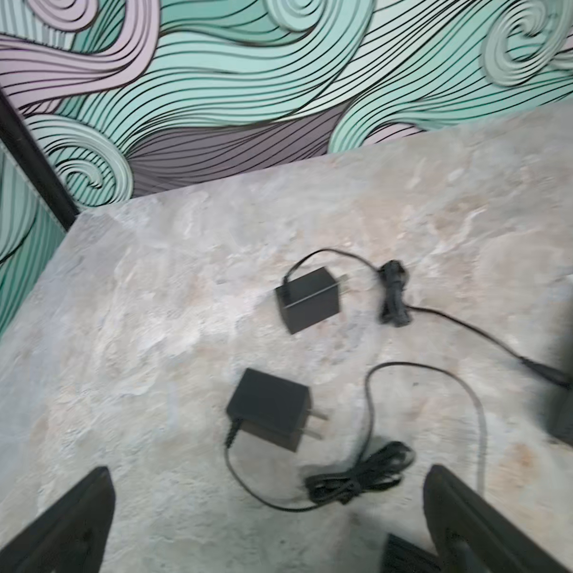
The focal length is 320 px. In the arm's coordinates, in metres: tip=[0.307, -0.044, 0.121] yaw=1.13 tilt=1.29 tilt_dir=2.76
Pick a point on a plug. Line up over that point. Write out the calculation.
Plug: pixel (269, 408)
Going straight down, the gripper lands at: (307, 562)
Offset right in the image ≈ -0.014 m
Offset up in the image ≈ 0.072 m
Image right, in the arm's axes = (cos(yaw), sin(yaw)) = (cos(1.13), sin(1.13)) = (0.427, 0.904)
Image up, in the arm's axes = (-sin(yaw), cos(yaw)) = (-0.904, 0.427)
Move = offset right × image right + offset up × image up = -0.014 × (0.427, 0.904) + 0.072 × (-0.904, 0.427) = (-0.071, 0.018) m
Target = tip + move = (0.307, -0.044) + (-0.071, 0.018) = (0.236, -0.026) m
Length of the move = √((-0.071)² + 0.018²) = 0.073 m
Lined up before the move (within 0.02 m)? 0.073 ≥ 0.02, so no
